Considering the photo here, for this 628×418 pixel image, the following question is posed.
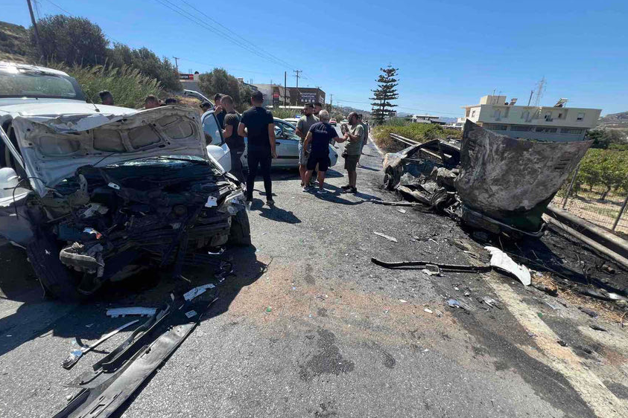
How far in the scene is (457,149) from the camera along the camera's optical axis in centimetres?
614

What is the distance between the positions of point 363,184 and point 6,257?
6.86 meters

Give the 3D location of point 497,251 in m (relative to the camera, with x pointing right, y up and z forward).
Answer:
(2.66, -0.62, 3.95)

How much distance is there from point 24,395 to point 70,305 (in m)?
0.99

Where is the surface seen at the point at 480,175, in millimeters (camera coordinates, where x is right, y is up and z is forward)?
(2597, 519, 4252)

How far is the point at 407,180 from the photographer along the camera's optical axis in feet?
21.4

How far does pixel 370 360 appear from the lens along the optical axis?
82.1 inches

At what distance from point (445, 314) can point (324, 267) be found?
139 centimetres

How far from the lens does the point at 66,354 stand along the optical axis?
200 centimetres

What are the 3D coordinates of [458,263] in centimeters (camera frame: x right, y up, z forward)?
(200, -76, 377)

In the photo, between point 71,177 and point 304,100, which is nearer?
point 71,177

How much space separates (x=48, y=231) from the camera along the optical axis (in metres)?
2.29

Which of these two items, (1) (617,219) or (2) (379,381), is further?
(1) (617,219)

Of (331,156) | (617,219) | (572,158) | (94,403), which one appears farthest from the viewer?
(331,156)

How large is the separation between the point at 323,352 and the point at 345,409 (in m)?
0.46

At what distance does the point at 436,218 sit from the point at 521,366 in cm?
346

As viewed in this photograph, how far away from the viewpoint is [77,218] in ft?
7.55

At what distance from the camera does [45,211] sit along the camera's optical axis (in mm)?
2271

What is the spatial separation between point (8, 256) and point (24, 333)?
1695 mm

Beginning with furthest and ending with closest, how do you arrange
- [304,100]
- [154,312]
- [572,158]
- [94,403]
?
[304,100]
[572,158]
[154,312]
[94,403]

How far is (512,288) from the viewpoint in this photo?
10.8 ft

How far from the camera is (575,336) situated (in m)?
2.58

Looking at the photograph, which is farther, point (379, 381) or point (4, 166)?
point (4, 166)
